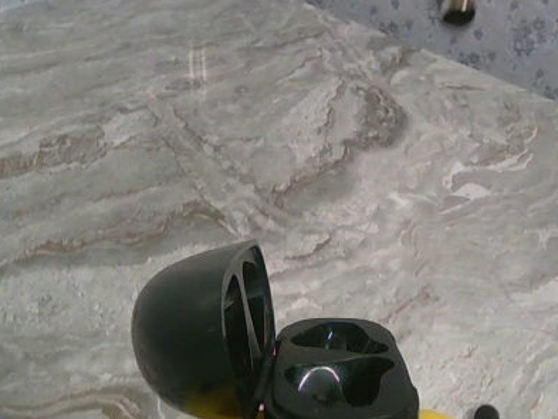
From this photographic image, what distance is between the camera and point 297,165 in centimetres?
46.1

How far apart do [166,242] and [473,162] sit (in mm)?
282

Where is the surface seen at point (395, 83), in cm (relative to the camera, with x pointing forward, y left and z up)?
(58.7, -12.3, 13.3)

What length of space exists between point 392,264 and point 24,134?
0.300 m

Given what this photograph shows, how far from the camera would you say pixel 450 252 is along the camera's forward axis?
1.316 ft

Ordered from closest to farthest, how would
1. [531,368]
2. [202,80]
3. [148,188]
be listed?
[531,368]
[148,188]
[202,80]

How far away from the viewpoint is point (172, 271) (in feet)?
0.249

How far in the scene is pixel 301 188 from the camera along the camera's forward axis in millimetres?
439

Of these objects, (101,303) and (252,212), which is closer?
(101,303)

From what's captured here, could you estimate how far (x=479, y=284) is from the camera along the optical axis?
14.91 inches

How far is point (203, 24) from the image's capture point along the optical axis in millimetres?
638

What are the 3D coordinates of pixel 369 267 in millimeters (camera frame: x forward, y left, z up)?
(382, -63, -40)

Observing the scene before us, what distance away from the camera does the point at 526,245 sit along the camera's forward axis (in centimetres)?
41.6

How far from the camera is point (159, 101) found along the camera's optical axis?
0.509 m

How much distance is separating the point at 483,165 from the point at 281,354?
0.453 m

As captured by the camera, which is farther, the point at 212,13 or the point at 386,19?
the point at 386,19

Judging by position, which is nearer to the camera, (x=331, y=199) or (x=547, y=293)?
(x=547, y=293)

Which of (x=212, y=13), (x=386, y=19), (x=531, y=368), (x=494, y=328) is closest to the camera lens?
(x=531, y=368)

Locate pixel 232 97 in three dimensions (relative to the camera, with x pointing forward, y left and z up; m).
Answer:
(0.529, 0.042, 0.103)

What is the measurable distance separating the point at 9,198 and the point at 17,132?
78mm

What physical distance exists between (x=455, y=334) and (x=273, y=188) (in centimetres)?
17.6

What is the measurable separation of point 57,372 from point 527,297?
0.990ft

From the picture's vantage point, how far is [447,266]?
1.277ft
